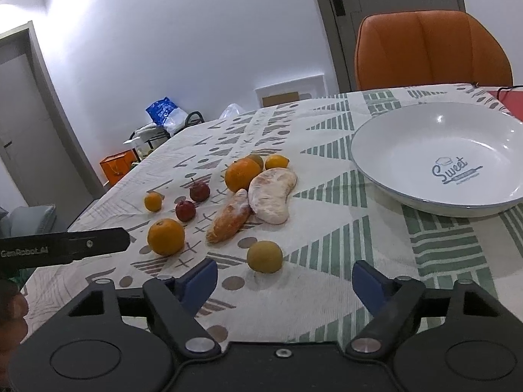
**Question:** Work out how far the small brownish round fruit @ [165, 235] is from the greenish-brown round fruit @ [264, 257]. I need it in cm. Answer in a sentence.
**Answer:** Measured point to point, the small brownish round fruit @ [165, 235] and the greenish-brown round fruit @ [264, 257] are 11 cm apart.

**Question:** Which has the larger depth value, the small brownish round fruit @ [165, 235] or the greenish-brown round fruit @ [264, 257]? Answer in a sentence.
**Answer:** Comparing the greenish-brown round fruit @ [264, 257] and the small brownish round fruit @ [165, 235], the more distant object is the small brownish round fruit.

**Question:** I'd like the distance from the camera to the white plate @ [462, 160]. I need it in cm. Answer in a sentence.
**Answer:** In this image, the depth of the white plate @ [462, 160] is roughly 26 cm.

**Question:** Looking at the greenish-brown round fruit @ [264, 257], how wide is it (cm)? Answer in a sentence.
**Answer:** The greenish-brown round fruit @ [264, 257] measures 3 cm across.

